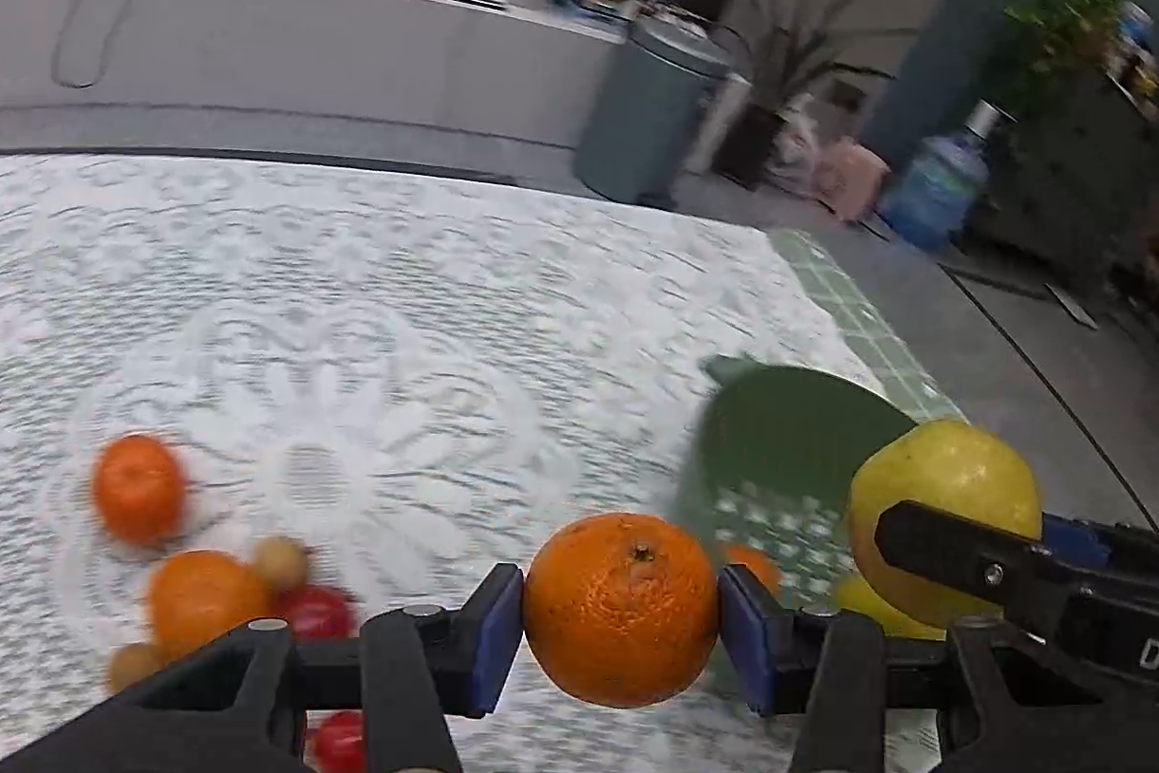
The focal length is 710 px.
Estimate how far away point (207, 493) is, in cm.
26.8
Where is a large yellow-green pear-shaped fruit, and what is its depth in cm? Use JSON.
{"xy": [954, 466], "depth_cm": 19.1}
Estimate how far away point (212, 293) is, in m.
0.35
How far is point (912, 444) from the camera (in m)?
0.20
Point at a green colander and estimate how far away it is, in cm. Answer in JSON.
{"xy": [779, 444], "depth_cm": 38.4}
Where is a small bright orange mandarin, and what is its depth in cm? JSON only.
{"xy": [622, 608], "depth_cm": 13.3}
